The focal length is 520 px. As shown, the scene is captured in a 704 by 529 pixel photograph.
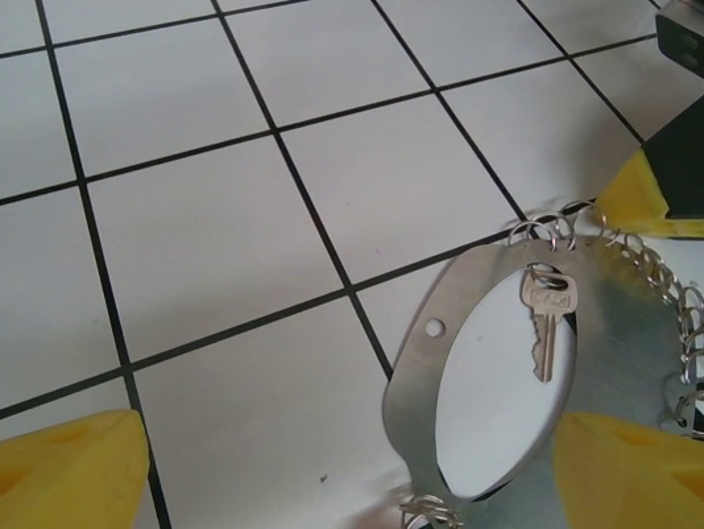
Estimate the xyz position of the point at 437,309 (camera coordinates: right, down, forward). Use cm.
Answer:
(3.9, 2.0, 23.9)

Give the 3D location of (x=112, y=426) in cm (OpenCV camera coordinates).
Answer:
(-3.8, 2.6, 8.3)

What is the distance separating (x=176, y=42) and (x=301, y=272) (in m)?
0.168

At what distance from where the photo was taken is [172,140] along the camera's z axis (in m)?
0.267

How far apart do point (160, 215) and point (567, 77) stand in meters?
0.257

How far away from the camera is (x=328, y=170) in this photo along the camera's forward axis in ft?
0.881

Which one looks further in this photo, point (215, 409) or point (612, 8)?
point (612, 8)

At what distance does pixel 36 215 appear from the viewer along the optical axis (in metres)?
0.238

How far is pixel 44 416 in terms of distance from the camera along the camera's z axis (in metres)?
0.199

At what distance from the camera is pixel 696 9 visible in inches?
9.43

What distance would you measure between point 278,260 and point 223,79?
0.120 m

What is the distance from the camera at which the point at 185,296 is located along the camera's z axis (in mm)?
228

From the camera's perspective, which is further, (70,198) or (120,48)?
(120,48)

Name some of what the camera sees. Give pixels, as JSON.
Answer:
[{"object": "keyring", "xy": [616, 350]}]

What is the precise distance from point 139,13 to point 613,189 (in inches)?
11.37

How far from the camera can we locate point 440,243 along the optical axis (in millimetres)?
256

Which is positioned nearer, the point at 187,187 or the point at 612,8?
the point at 187,187

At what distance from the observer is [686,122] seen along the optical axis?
0.754ft
